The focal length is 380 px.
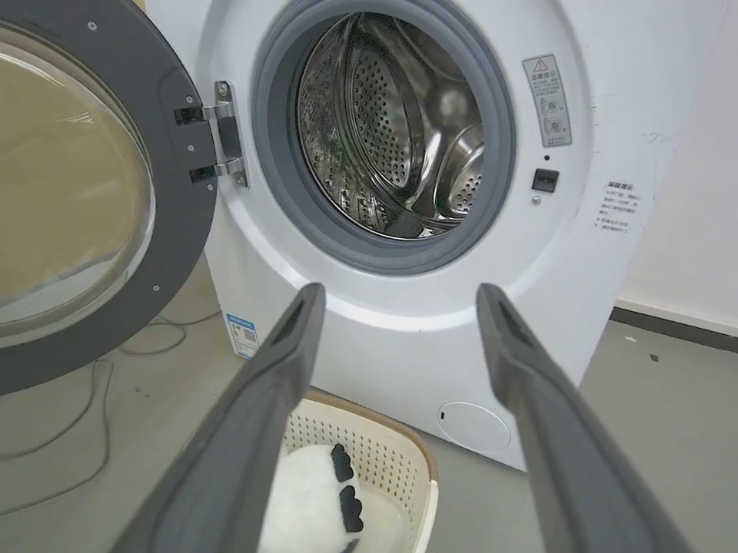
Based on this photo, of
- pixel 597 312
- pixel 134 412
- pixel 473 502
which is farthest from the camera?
pixel 134 412

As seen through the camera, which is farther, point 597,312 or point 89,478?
point 89,478

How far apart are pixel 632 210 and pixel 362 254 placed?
324 millimetres

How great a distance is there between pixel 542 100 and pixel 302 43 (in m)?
0.278

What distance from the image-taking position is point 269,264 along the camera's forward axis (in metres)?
0.598

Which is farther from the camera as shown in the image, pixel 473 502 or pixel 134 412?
pixel 134 412

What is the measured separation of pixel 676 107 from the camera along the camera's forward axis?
273 mm

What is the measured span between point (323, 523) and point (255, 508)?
1.486 ft

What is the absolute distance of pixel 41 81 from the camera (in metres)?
0.343

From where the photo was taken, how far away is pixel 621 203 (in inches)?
12.78

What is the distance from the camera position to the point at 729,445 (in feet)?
2.004

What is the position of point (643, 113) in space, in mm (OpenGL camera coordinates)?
(223, 133, -285)

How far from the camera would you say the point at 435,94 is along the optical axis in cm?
72.6

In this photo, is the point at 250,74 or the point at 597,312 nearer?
the point at 597,312

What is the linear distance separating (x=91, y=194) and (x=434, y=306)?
0.406 meters

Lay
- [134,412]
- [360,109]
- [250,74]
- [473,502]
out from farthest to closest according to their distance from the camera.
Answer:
[360,109]
[134,412]
[473,502]
[250,74]

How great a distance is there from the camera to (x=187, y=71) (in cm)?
48.4

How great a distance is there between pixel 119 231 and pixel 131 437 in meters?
0.449

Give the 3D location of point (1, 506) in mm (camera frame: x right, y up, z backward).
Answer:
(-563, -352, -573)

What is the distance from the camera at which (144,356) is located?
0.846 m

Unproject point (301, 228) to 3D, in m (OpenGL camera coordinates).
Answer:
(-0.097, 0.069, -0.556)

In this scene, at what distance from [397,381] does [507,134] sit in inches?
15.75

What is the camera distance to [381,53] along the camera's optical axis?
2.421ft
